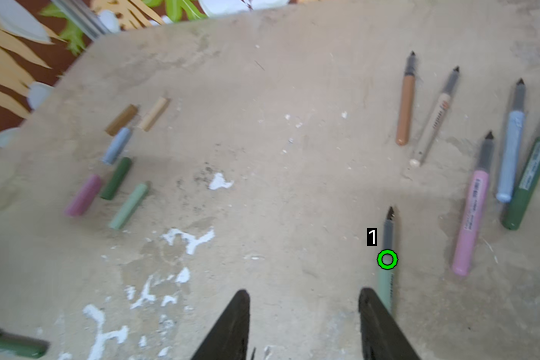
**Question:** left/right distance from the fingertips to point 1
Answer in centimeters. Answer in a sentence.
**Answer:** That's 6.9 cm to the right.

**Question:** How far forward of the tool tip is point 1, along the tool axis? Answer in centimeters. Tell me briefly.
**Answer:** Approx. 8.4 cm.

